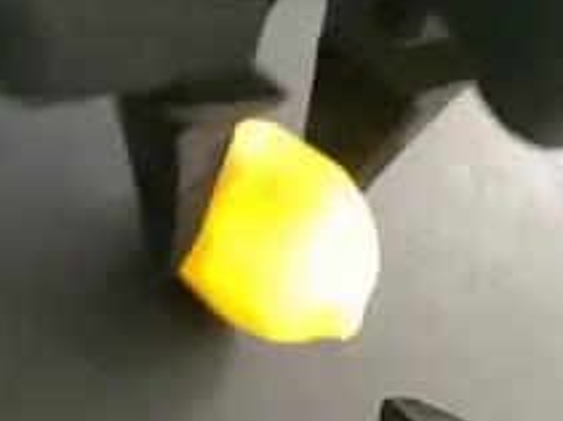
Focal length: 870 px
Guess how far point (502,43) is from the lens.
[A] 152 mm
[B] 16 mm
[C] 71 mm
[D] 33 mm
A
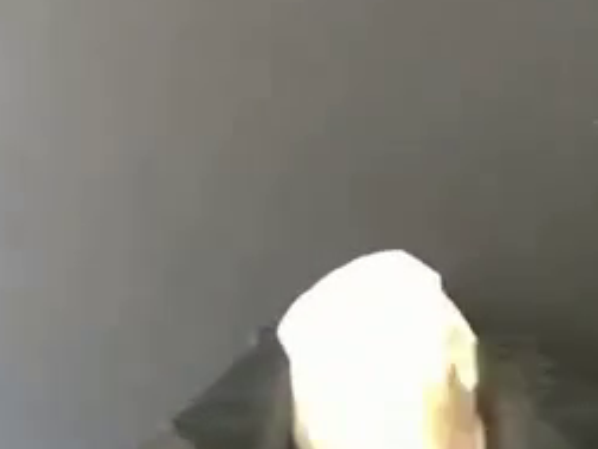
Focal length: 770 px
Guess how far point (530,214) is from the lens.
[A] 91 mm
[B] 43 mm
A
